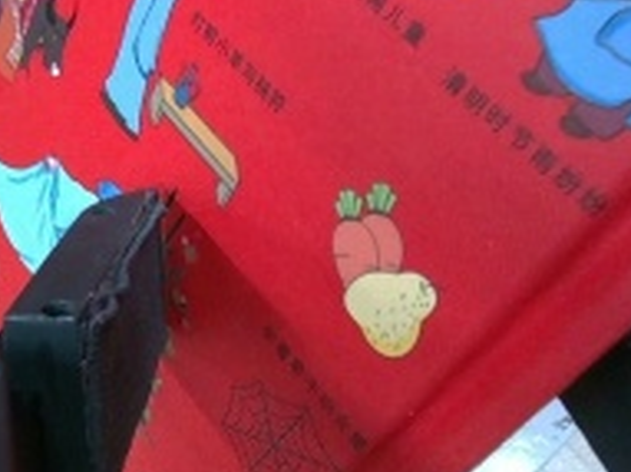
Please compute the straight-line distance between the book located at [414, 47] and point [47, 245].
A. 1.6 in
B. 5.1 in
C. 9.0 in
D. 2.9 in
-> D. 2.9 in
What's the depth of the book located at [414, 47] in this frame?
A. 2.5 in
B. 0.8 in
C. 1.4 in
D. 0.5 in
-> A. 2.5 in
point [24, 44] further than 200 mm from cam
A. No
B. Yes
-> A. No
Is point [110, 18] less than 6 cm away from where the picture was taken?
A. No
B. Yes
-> A. No
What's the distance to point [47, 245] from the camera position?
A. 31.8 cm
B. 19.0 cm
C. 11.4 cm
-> C. 11.4 cm
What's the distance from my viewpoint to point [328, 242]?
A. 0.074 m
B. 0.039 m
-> A. 0.074 m
